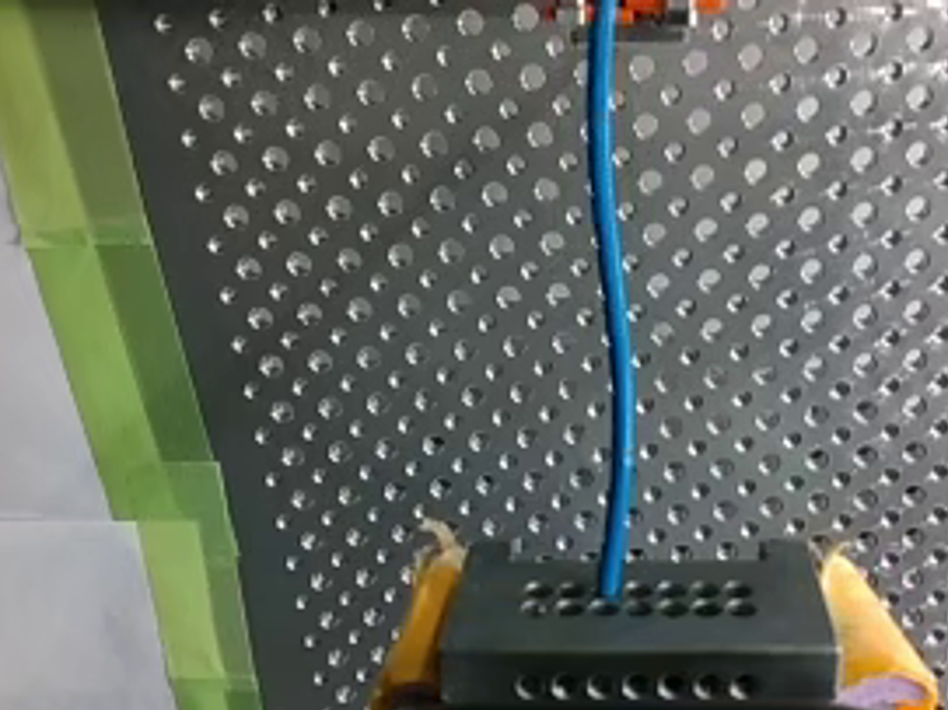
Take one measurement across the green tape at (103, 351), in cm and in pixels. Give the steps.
Real span ≈ 4.8 cm
Edge pixels: (84, 428), (192, 399)
Apparent span = √((192 - 84)² + (428 - 399)²) = 112 px
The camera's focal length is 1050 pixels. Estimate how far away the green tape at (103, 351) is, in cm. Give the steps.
Distance = focal length · real span / apparent span = 1050 · 4.8 / 112 = 45.0 cm
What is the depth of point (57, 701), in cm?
49.9
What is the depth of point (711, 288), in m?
0.415
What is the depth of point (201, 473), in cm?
44.9
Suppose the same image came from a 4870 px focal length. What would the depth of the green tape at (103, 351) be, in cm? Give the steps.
Distance = focal length · real span / apparent span = 4870 · 4.8 / 112 = 208.7 cm
